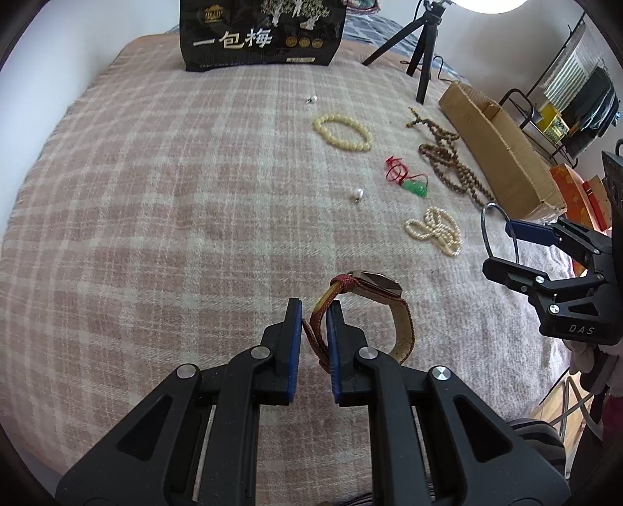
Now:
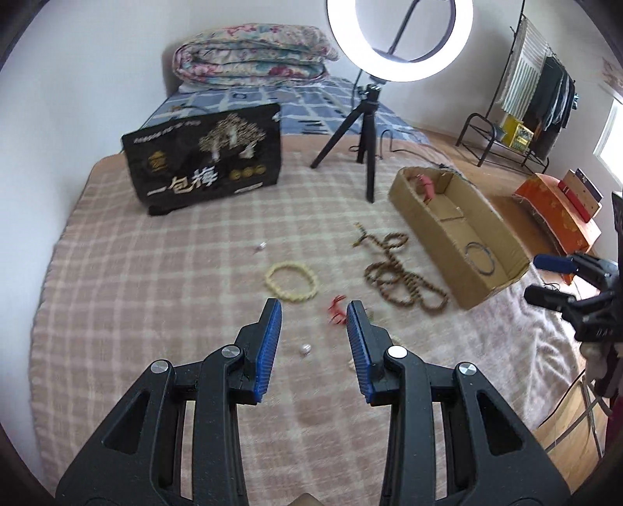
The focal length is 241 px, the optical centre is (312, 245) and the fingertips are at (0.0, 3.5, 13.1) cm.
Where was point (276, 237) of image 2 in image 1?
[329, 97]
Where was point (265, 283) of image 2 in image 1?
[314, 128]
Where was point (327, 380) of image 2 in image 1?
[379, 237]
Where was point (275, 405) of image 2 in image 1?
[311, 255]
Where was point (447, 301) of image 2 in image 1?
[494, 205]
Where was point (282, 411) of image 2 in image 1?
[319, 266]
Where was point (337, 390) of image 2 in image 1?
[390, 251]
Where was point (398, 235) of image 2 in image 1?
[448, 133]
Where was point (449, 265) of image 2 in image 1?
[497, 173]
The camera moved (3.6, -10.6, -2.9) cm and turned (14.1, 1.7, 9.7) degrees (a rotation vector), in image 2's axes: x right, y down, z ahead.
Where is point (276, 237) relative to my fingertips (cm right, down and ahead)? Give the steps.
Match in image 1: (329, 97)
Lens distortion: too large to triangulate
Depth: about 32.8 cm
Right of the camera = (x - centre x) * depth / focal length = (276 - 312) * 32.8 / 241 = -4.9 cm
Down from the camera = (y - centre y) * depth / focal length = (237 - 245) * 32.8 / 241 = -1.1 cm
Offset = (right, down, depth) - fingertips = (-4.9, -1.1, 32.8) - (0.0, 3.5, 13.1) = (-4.9, -4.6, 19.7) cm
Would the fingertips close on that exact spot? no
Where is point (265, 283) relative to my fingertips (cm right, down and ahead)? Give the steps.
Match in image 1: (314, 128)
Lens distortion: too large to triangulate
Depth: about 27.9 cm
Right of the camera = (x - centre x) * depth / focal length = (265 - 312) * 27.9 / 241 = -5.4 cm
Down from the camera = (y - centre y) * depth / focal length = (283 - 245) * 27.9 / 241 = 4.4 cm
Offset = (right, down, depth) - fingertips = (-5.4, 4.4, 27.9) - (0.0, 3.5, 13.1) = (-5.4, 0.9, 14.8) cm
Would the fingertips close on that exact spot? no
